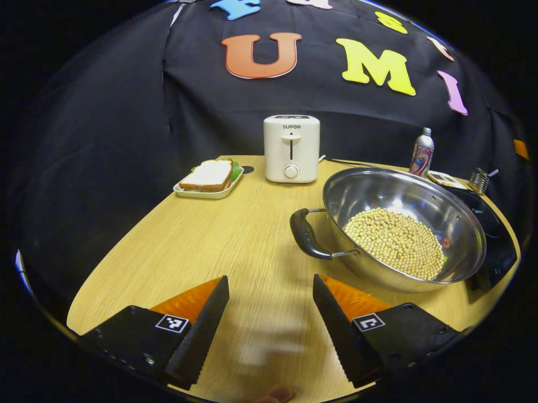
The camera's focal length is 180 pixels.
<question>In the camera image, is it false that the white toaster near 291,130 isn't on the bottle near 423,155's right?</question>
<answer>No</answer>
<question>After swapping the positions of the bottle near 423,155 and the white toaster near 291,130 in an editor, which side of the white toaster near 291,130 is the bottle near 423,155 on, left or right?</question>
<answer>Left</answer>
